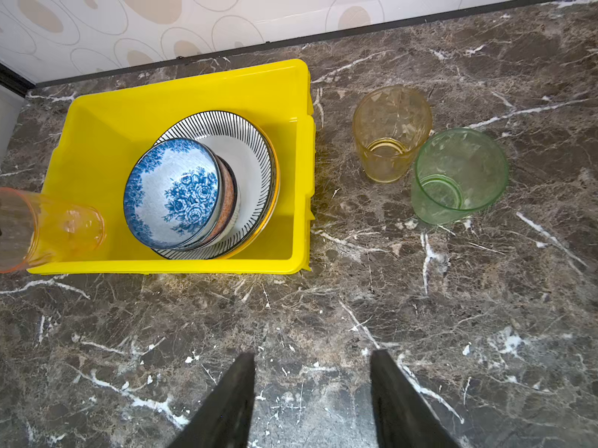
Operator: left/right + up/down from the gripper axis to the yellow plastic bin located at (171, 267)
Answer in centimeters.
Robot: 15.0 cm to the left, 7.7 cm down
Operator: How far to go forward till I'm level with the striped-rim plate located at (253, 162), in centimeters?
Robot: 28.7 cm
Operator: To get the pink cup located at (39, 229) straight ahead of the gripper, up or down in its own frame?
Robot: Down
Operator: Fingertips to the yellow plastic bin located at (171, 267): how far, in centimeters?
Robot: 23.5 cm
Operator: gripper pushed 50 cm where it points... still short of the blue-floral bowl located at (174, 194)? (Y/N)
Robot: N
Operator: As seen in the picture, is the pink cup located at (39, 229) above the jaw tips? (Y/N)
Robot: Y
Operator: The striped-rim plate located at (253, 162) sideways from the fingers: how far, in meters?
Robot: 0.078 m to the left
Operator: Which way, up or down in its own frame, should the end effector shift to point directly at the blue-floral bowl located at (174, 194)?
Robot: Down
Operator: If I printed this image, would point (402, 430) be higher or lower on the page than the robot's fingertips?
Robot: Lower
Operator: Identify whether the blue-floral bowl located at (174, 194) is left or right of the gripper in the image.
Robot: Left
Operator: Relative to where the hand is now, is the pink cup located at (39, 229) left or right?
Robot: Left
